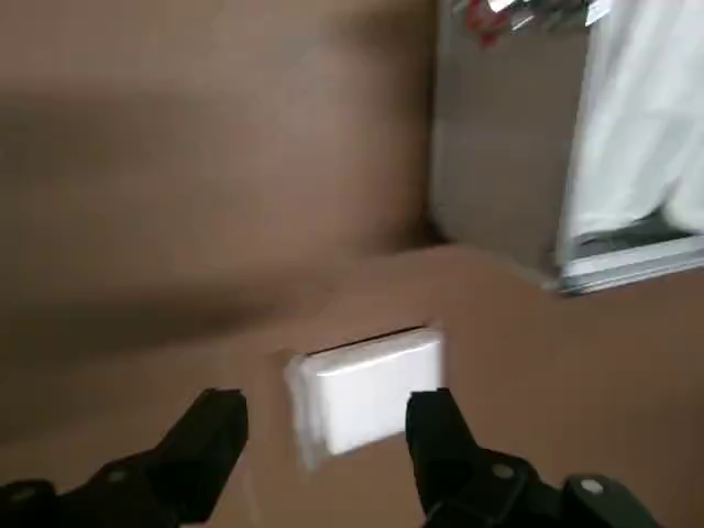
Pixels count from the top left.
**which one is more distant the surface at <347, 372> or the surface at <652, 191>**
The surface at <347, 372>.

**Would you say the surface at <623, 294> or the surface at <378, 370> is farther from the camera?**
The surface at <623, 294>.

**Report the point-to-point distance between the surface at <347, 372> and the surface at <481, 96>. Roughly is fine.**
Approximately 184 mm.

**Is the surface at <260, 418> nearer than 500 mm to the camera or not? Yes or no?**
Yes.

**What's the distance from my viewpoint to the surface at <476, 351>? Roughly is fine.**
Approximately 353 mm.

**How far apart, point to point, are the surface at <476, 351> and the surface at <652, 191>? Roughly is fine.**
Approximately 175 mm.

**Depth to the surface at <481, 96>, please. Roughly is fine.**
Approximately 213 mm.

